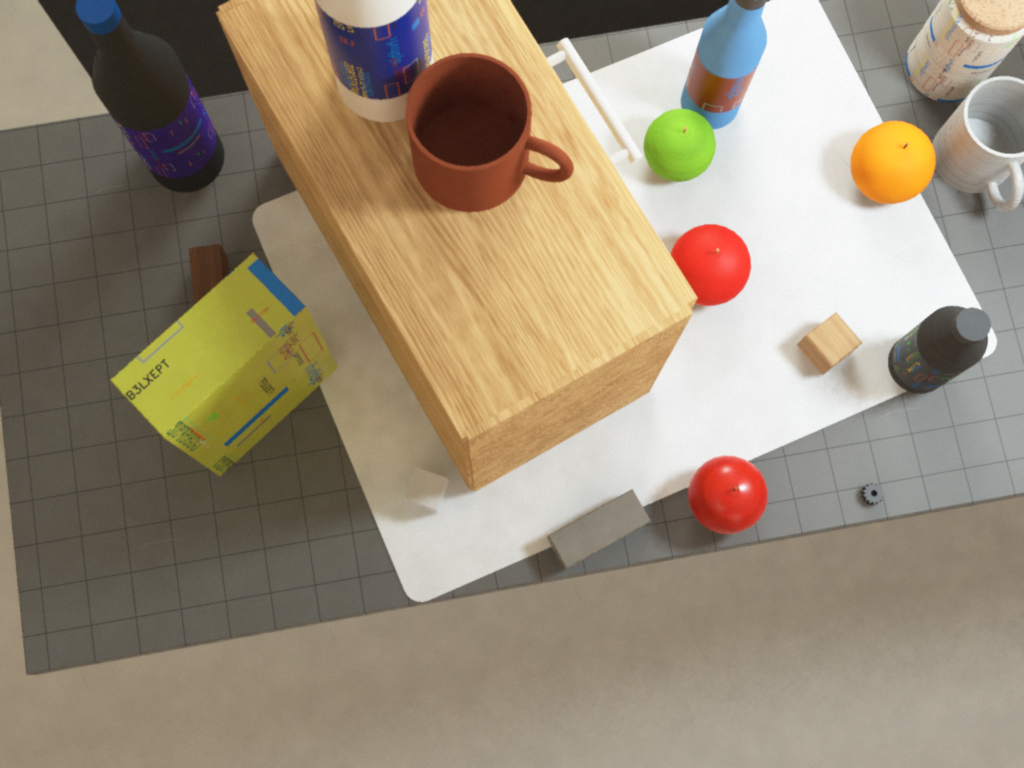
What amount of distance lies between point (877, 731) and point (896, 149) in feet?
3.495

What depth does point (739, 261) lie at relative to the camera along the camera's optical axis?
1203mm

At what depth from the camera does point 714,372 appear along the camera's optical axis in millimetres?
1248

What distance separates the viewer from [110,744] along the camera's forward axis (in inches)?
76.29

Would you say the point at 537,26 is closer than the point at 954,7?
No

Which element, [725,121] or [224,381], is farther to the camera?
[725,121]

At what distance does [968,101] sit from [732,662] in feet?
3.389

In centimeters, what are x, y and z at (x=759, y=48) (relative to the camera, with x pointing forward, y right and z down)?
(115.9, 22.2, -30.1)

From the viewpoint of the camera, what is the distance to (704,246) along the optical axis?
1201 millimetres

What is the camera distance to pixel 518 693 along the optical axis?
1.961m

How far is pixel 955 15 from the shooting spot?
1.186m

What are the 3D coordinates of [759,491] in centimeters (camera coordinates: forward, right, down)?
(116.4, 22.3, 9.7)

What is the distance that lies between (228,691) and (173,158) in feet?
3.350

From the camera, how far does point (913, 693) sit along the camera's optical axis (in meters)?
1.968

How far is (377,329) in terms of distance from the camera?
1246mm

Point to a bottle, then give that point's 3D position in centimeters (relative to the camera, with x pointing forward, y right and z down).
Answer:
(152, 100), at (109.4, -30.5, -24.0)

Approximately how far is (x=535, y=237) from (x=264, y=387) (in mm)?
292

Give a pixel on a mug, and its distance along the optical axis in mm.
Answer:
(995, 131), 1302 mm

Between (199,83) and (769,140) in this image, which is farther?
(199,83)
